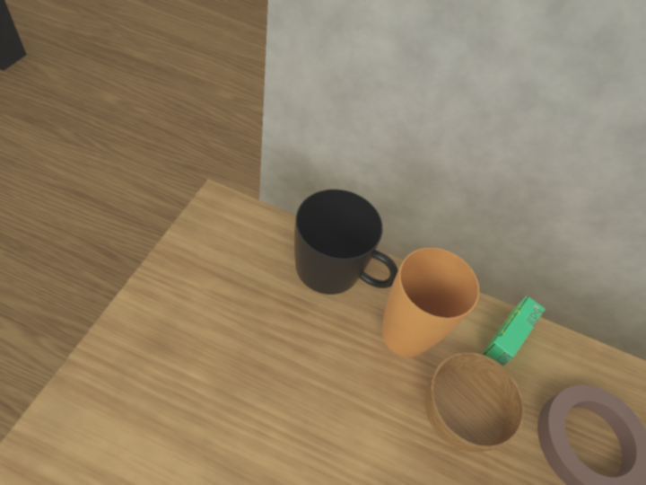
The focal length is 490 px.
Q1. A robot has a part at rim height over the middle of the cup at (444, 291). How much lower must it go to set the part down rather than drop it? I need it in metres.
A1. 0.116

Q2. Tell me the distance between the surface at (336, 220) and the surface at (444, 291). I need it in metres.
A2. 0.160

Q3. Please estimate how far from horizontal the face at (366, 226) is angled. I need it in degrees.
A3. 86

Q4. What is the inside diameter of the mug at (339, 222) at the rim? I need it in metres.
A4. 0.095

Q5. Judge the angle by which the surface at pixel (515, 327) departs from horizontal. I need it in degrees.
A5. 0

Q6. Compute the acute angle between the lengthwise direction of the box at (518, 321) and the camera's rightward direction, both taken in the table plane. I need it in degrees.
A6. 49

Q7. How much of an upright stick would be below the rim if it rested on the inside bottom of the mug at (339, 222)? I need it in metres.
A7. 0.081

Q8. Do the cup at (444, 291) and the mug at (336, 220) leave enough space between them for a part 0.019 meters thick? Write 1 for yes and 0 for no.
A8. 0

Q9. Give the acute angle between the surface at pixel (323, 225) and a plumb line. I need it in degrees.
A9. 7

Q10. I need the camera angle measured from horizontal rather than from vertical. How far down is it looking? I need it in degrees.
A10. 54

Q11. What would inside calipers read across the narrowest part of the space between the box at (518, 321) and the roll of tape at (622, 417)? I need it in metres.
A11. 0.059

